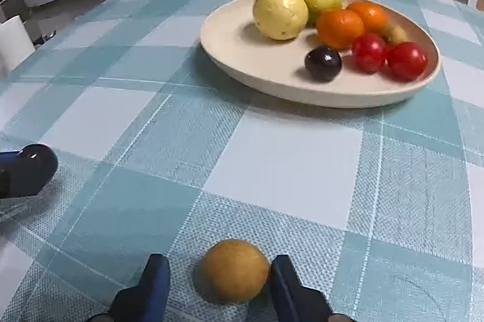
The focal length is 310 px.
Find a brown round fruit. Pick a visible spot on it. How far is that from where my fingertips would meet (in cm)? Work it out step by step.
Where the fingertips would meet: at (221, 274), depth: about 12.9 cm
Brown round fruit: at (233, 266), depth: about 11.2 cm
Ahead = object depth - fingertip depth = 11.2 - 12.9 = -1.7 cm
Right of the fingertips: about 0.4 cm
Down from the fingertips: about -0.8 cm
Total distance = sqrt(ahead^2 + right^2 + down^2) = sqrt((-1.7)^2 + 0.4^2 + (-0.8)^2) = 1.9 cm
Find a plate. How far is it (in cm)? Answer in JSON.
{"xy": [269, 66], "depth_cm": 21.8}
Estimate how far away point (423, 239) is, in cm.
12.6
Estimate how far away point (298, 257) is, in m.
0.133
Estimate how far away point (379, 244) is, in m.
0.130
